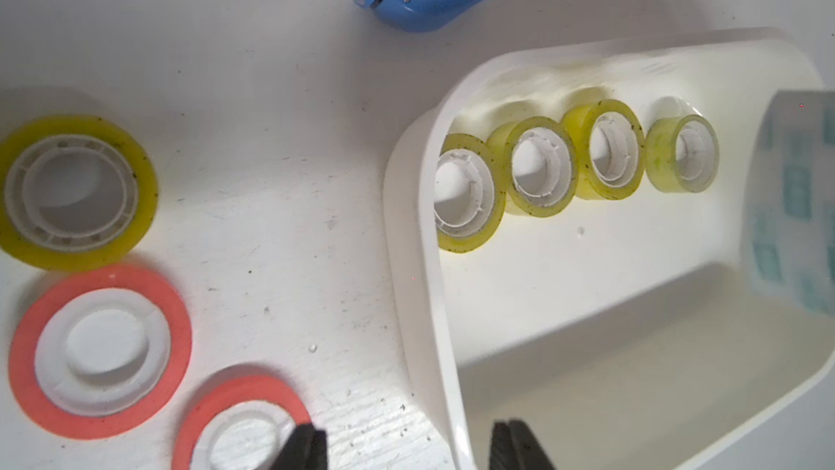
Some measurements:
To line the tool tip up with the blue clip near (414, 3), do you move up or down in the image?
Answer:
Up
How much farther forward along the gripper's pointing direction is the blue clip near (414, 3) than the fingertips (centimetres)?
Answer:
14.8 centimetres
